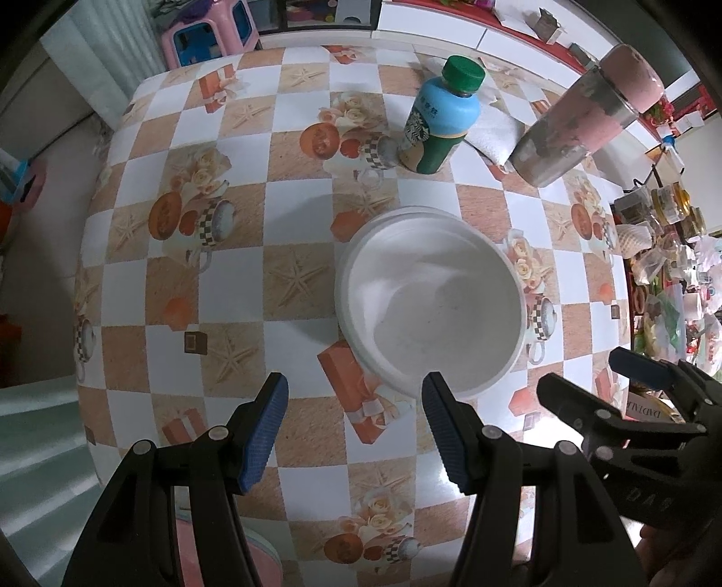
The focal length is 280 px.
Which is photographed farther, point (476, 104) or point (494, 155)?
point (494, 155)

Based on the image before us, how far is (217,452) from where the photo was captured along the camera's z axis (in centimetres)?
6.6

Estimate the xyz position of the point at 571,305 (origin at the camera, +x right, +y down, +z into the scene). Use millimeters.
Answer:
(253, -4, 251)

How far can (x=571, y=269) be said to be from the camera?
0.838 ft

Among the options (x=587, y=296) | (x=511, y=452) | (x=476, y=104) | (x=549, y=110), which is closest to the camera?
(x=511, y=452)

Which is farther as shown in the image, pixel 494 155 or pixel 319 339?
pixel 494 155

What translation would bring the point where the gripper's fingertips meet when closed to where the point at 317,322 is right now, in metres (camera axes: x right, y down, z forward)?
(-0.029, -0.023, 0.094)

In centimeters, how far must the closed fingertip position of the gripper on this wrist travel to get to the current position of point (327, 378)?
9.6

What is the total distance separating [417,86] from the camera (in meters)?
0.260

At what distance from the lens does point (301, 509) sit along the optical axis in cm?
20.6

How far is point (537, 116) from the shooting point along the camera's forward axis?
278 millimetres

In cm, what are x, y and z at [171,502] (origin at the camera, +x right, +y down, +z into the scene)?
(-5.5, 5.9, 5.4)

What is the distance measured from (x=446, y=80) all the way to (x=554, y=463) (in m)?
0.222

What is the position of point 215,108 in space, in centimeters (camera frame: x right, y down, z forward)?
(-16.2, -23.3, 23.1)

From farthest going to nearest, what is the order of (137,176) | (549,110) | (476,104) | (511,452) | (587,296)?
(587,296)
(137,176)
(549,110)
(476,104)
(511,452)

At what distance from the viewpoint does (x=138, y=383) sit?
199 millimetres

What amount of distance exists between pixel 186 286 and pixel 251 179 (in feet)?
0.381

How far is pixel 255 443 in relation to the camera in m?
0.077

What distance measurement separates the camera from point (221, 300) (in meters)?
0.218

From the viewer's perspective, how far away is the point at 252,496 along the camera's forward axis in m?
0.203

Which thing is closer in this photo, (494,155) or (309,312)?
(309,312)

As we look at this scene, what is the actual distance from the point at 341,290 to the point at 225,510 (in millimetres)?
149

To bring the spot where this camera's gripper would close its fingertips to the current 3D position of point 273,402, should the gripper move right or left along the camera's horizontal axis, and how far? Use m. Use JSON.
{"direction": "left", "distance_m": 0.031}

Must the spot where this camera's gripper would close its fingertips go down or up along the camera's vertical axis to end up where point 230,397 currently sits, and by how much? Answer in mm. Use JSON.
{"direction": "down", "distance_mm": 41}

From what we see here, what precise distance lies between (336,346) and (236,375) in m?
0.089

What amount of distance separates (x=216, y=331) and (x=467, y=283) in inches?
8.31

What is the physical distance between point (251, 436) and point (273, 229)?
191 millimetres
